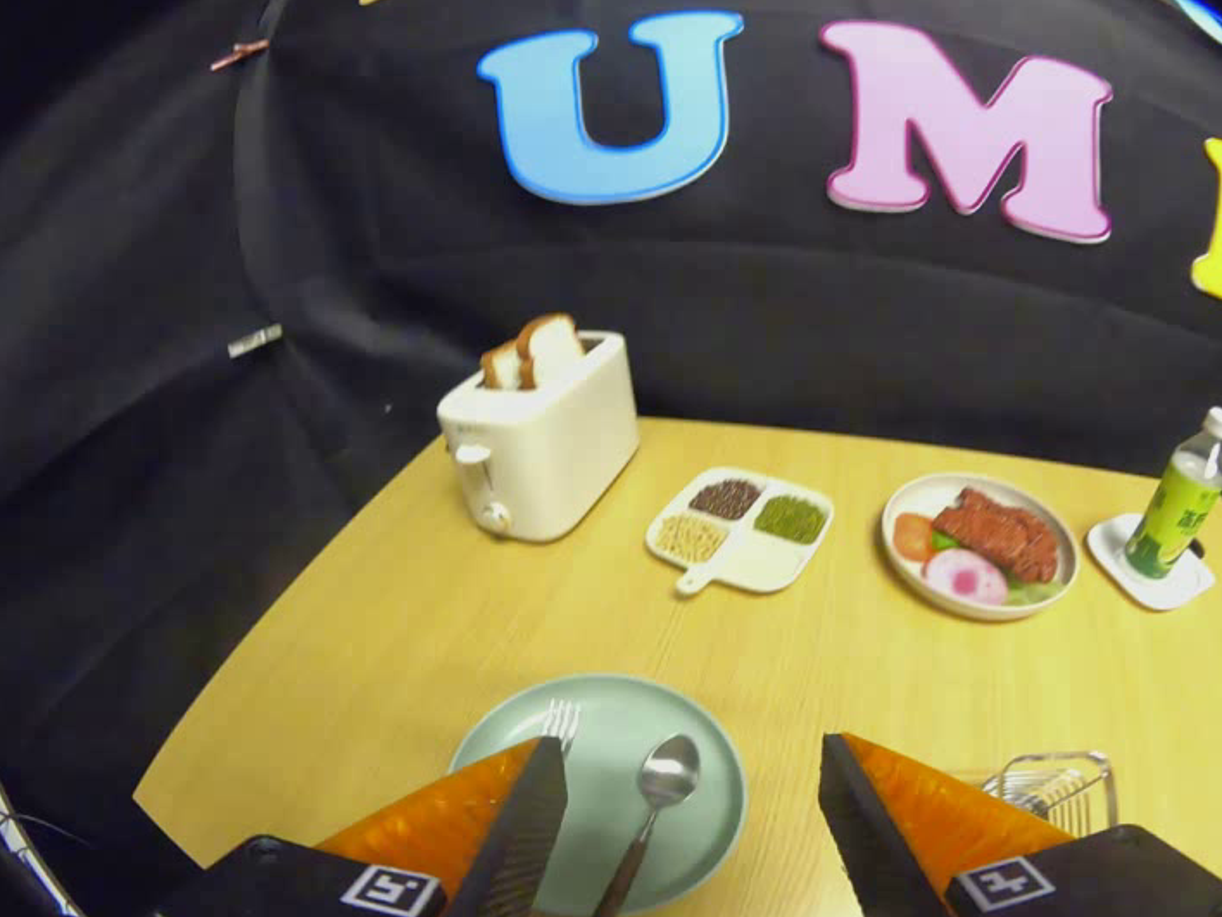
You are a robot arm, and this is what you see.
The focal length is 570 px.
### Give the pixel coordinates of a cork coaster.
not found

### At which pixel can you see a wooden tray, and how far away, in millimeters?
wooden tray not found

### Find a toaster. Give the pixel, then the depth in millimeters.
537,436, 497 mm

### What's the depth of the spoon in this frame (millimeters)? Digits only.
317

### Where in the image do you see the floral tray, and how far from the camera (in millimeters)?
no floral tray visible

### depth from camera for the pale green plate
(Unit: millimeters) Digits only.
306

